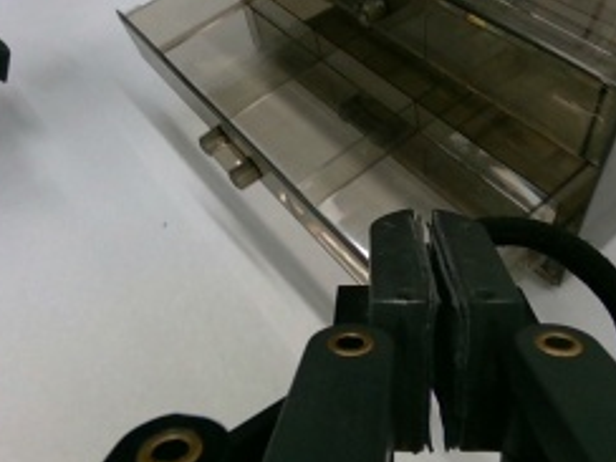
Need the closer of pixel (465, 405) and pixel (251, 402) to the camera. Answer in JSON. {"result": "pixel (465, 405)"}
Not the pixel distance, the real one: how far is the point at (233, 162) from pixel (594, 142), in millimetres? Answer in JSON. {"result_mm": 134}
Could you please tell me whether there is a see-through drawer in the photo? Yes, there is a see-through drawer in the photo.
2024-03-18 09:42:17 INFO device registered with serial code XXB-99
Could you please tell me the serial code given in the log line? The serial code in the log line is XXB-99.
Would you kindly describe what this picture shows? The picture shows a dark gripper with brass-coloured rings at its joints in front of a smoky, transparent drawer unit with an open drawer, on a pale surface.
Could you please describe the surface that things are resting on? Things are resting on a plain, smooth white or pale grey surface.
For pixel (594, 142) and the point at (233, 162), which is farther from the camera? Answer in JSON. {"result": "point at (233, 162)"}
